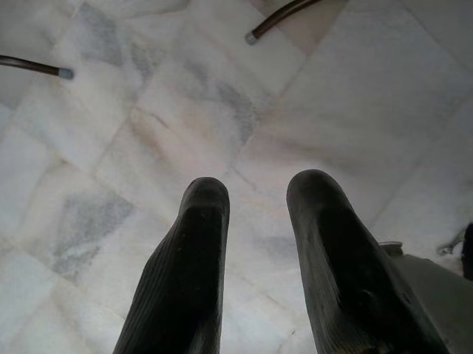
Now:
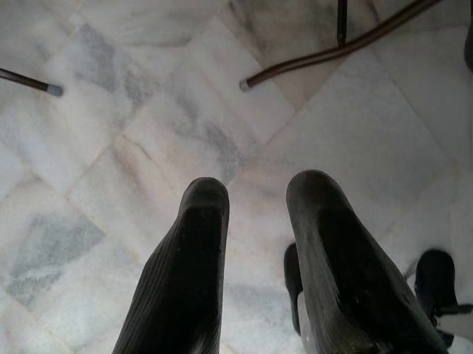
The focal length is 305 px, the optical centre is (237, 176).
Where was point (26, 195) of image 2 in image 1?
[55, 179]
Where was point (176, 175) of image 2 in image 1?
[195, 139]
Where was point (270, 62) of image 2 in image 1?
[272, 9]
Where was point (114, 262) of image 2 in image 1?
[148, 232]
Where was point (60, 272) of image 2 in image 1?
[98, 247]
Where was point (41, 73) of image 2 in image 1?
[50, 58]
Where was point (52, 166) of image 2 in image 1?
[74, 148]
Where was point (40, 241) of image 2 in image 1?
[75, 221]
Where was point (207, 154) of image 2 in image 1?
[222, 114]
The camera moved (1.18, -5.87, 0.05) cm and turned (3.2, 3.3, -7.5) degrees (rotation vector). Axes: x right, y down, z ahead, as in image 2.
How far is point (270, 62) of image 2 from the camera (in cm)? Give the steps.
In image 1: (272, 9)
Lens distortion: small
Without the rotation = (272, 9) rotated by (-3.2, -3.3, 7.5) degrees = (273, 36)
Shift in y = 36 - 62 = -26 px
Pixels from centre = 36 - 176 = -140 px
Depth = (focal length · move down - pixels from centre · move ahead) / shift = (305 · (-5.87) - (-140) · 0.05) / (-26) = (-1790.35 - (-7)) / (-26) = -1783.35 / (-26) = 68.6 cm
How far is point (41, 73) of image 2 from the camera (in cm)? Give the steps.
In image 1: (50, 58)
Lens distortion: small
Without the rotation = (50, 58) rotated by (-3.2, -3.3, 7.5) degrees = (46, 49)
Shift in y = 49 - 73 = -24 px
Pixels from centre = 49 - 176 = -127 px
Depth = (focal length · move down - pixels from centre · move ahead) / shift = (305 · (-5.87) - (-127) · 0.05) / (-24) = (-1790.35 - (-6.35)) / (-24) = -1784 / (-24) = 74.3 cm
